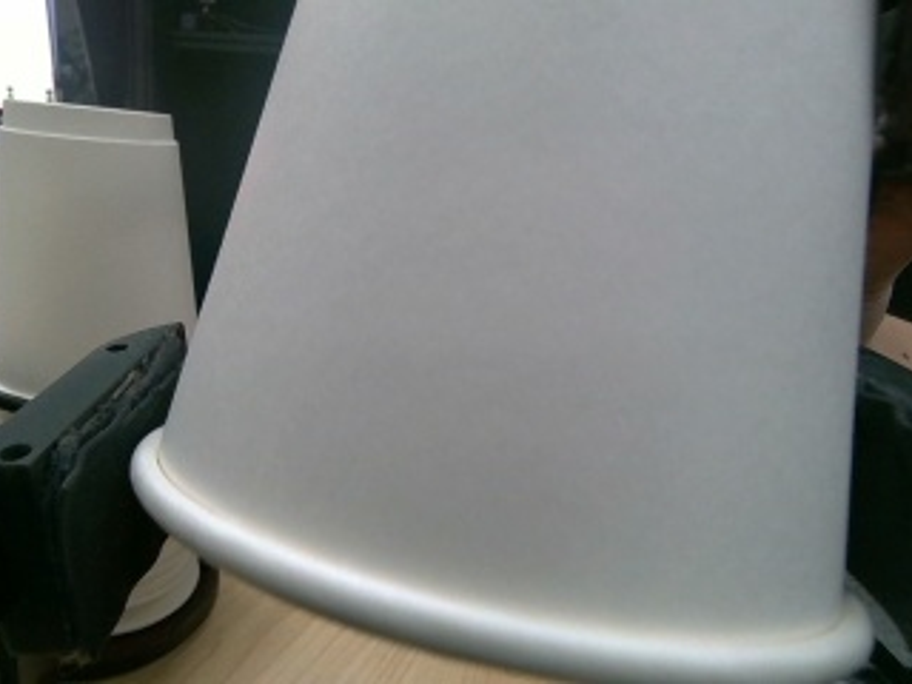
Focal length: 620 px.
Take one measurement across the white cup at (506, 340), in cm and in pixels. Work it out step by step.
Actual size ~ 7.5 cm
Opposite edges: (192, 339), (857, 342)
Apparent size = sqrt((857 - 192)**2 + (342 - 339)**2) = 665 px
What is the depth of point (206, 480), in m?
0.068
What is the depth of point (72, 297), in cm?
22.7
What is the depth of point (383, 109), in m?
0.063
